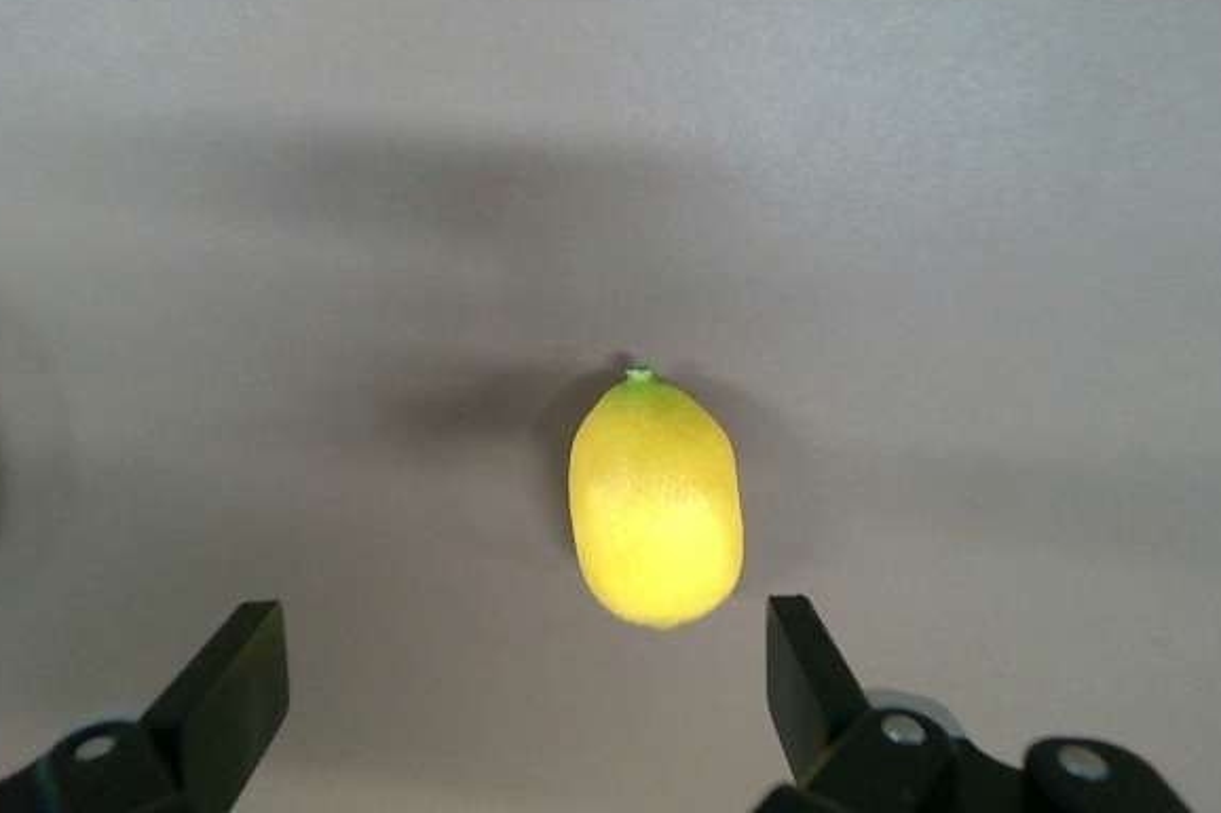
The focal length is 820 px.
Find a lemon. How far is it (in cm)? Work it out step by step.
Pixel: (653, 495)
Edge pixels: (638, 367), (670, 625)
Size in pixels = sqrt((670 - 638)**2 + (625 - 367)**2) = 260 px
True size ~ 8.5 cm
Distance = focal length * true size / size in pixels = 820 * 8.5 / 260 = 26.8 cm
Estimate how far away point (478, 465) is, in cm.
32.3
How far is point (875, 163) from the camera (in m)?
0.28
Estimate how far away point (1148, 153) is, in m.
0.27
